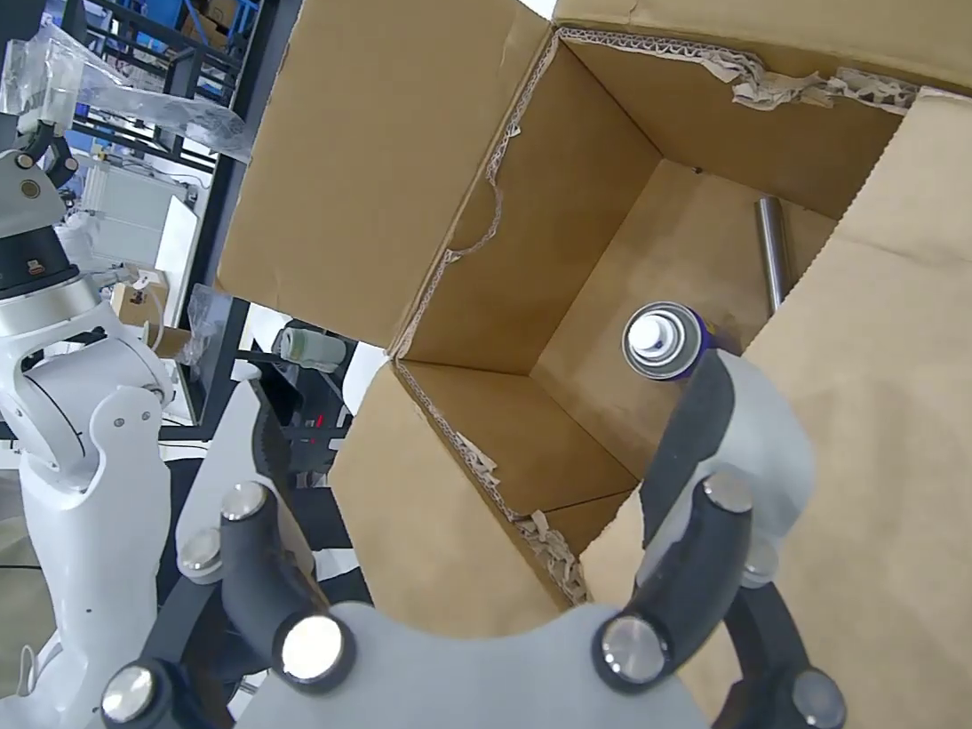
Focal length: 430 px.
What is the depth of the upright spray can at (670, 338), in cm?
22.7
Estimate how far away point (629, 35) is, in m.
0.203
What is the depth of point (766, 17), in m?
0.149
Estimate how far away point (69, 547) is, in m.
0.306
